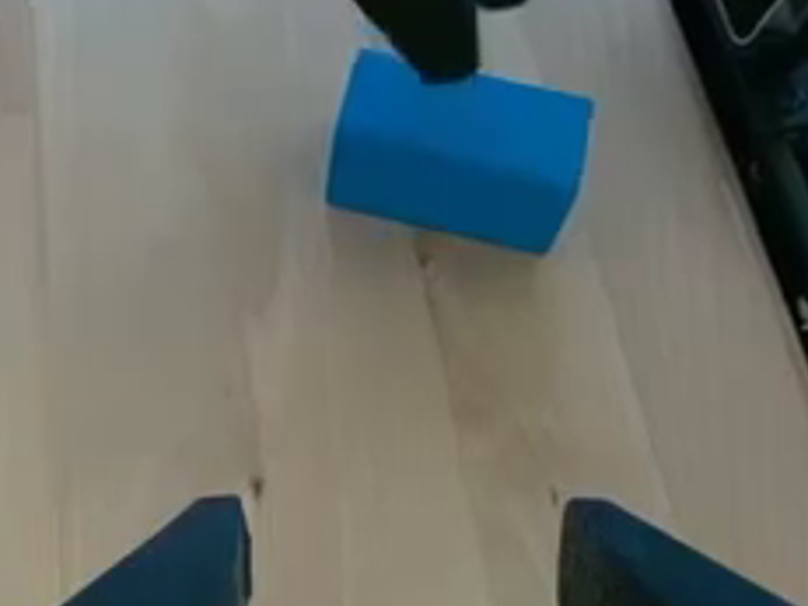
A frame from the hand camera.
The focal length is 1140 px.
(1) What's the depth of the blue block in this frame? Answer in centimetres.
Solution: approx. 28.1 centimetres
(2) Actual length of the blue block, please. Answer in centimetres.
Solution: approx. 6.1 centimetres
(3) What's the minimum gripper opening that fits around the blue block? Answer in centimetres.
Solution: approx. 3.9 centimetres
